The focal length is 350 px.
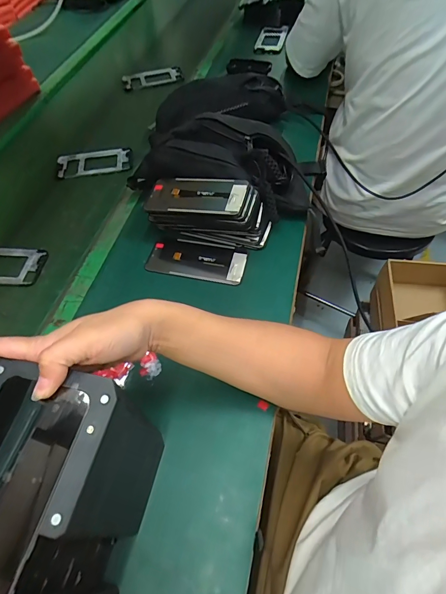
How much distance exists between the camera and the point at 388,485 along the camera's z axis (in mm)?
277

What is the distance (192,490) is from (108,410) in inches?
7.23

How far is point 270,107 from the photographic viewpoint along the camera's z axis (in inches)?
28.59

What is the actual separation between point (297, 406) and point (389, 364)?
0.123m

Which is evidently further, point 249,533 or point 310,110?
point 310,110

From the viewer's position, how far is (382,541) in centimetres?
25.1

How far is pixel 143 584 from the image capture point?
34.0 centimetres

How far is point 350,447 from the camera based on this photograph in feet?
1.836

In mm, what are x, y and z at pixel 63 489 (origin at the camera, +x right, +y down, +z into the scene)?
(-106, 127, 230)

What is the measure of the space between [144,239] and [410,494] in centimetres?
49.8

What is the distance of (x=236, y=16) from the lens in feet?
3.315

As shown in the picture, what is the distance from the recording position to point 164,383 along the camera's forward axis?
448 mm

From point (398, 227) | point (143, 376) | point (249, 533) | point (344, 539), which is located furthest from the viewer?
point (398, 227)

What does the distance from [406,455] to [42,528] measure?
0.858ft

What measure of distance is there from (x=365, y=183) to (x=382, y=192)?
48mm

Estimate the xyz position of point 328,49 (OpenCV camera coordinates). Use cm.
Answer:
(23.2, -54.6, 76.7)

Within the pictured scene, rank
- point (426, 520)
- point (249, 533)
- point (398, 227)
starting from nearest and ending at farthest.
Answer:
1. point (426, 520)
2. point (249, 533)
3. point (398, 227)

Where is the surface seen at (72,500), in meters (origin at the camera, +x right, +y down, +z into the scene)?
(-0.099, 0.133, 0.228)

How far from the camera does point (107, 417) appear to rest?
254 millimetres

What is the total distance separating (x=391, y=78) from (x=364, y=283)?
3.146 feet

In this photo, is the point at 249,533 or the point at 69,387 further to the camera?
the point at 249,533

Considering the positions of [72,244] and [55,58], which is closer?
[72,244]

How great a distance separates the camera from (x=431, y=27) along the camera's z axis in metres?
0.632
